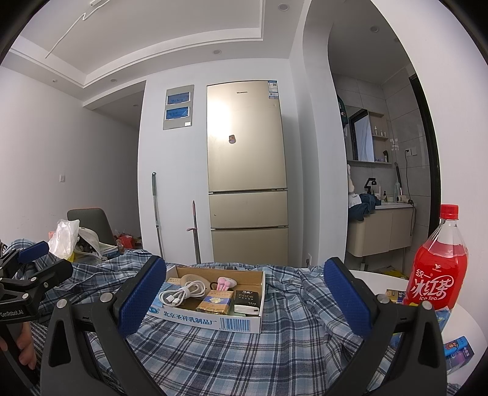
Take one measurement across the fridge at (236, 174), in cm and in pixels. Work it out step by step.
Physical size: about 51.9 cm
Edge pixels: (208, 176), (285, 172)
Size in the image = sqrt((285 - 208)^2 + (176 - 172)^2) = 77 px
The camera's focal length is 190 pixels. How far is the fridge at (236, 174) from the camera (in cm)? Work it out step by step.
Distance = focal length * physical size / size in the image = 190 * 51.9 / 77 = 128.1 cm
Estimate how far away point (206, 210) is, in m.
1.778
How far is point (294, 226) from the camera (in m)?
1.764
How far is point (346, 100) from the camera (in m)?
1.614
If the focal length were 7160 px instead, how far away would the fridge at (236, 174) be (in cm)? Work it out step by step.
Distance = focal length * physical size / size in the image = 7160 * 51.9 / 77 = 4826.0 cm
